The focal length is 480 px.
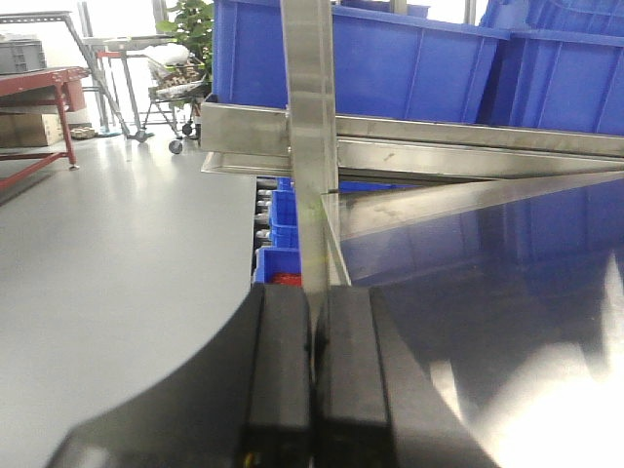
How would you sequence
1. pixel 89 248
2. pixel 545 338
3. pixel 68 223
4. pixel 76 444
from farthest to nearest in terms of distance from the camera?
1. pixel 68 223
2. pixel 89 248
3. pixel 545 338
4. pixel 76 444

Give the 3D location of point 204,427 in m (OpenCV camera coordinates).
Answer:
(-0.013, 0.029, 0.065)

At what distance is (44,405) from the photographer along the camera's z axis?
1.288m

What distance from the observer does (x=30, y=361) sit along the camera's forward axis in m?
1.463

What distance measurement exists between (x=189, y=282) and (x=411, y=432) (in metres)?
1.874

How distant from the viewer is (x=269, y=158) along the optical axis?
687mm

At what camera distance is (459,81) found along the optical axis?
2.507 feet

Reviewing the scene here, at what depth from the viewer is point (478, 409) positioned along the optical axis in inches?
10.49

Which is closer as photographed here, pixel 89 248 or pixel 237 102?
pixel 237 102

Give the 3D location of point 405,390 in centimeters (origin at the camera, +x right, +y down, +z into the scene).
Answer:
(1.6, 2.8, 7.8)

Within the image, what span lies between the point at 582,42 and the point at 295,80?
1.393ft

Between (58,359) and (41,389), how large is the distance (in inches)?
5.28

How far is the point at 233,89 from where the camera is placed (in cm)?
72.4

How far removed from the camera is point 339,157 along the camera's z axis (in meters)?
0.660

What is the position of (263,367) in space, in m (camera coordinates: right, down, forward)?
(-0.007, 0.026, 0.082)

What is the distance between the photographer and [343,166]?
67.8 centimetres

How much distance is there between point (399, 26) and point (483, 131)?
0.652 ft

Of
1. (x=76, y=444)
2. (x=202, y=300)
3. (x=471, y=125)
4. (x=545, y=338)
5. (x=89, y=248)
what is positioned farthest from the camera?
(x=89, y=248)

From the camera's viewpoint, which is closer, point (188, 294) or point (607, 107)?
point (607, 107)

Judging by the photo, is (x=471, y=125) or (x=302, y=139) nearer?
(x=302, y=139)

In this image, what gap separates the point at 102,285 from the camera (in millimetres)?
1883

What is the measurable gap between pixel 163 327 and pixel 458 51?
49.92 inches

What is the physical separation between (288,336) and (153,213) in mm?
2643
